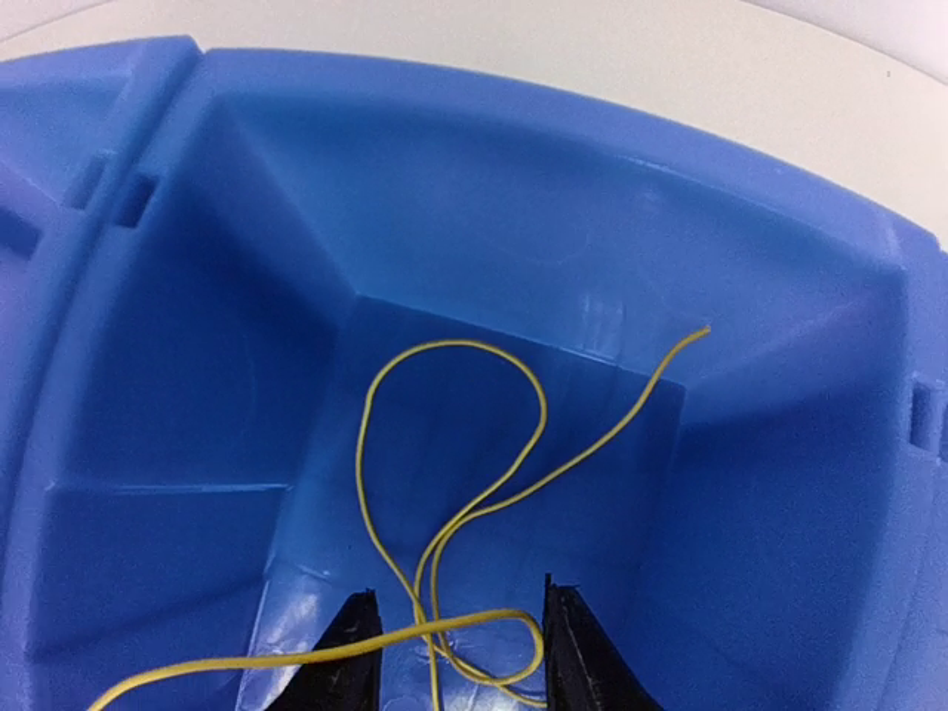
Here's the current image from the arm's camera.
what correction lines the end effector up with the blue bin seen at (239, 225)? horizontal and vertical
Measure in cm. Answer in JSON. Positive means left and down.
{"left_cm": 4.9, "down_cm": -6.8}

What is the depth gap between the gripper fingertips and the blue bin seen at (239, 225), along the approach direction only in cm? Answer in JSON.
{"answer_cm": 4.5}

